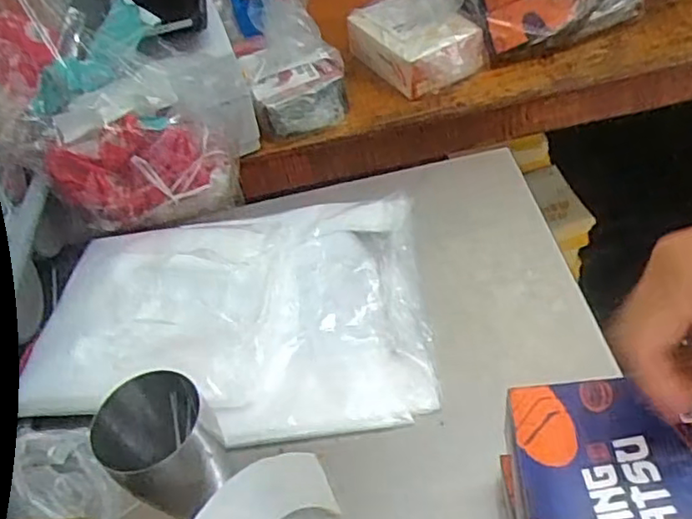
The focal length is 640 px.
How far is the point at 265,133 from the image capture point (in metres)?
0.82

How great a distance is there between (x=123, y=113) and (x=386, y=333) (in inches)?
13.98

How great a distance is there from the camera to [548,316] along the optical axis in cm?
55.3

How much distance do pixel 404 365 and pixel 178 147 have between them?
34.8cm

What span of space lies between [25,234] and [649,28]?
2.636 ft

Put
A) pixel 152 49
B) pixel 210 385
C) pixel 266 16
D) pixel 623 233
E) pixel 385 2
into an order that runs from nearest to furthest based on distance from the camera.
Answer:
pixel 210 385 → pixel 152 49 → pixel 266 16 → pixel 385 2 → pixel 623 233

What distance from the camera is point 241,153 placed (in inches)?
32.88

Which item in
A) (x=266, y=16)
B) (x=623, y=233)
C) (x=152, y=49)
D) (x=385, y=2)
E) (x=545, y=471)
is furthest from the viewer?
(x=623, y=233)

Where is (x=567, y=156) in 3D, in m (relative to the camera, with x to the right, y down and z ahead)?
(0.407, -0.190, 1.183)

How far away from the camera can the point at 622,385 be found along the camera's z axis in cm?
35.5

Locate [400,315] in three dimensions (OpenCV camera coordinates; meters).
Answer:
(0.047, 0.048, 0.553)

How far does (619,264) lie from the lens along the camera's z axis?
50.87 inches

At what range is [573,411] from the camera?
0.35 m

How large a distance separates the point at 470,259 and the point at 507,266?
3.5cm

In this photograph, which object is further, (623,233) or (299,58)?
(623,233)

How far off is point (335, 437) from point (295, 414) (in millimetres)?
37

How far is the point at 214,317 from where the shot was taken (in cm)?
56.8

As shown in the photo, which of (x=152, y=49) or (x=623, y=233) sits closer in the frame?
(x=152, y=49)

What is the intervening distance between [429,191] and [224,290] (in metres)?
0.24

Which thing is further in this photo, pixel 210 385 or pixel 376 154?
pixel 376 154

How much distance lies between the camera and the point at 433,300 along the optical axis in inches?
22.48

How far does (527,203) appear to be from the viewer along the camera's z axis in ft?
2.10

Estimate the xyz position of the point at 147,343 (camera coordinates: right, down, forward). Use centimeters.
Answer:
(-17.3, 7.3, 55.9)
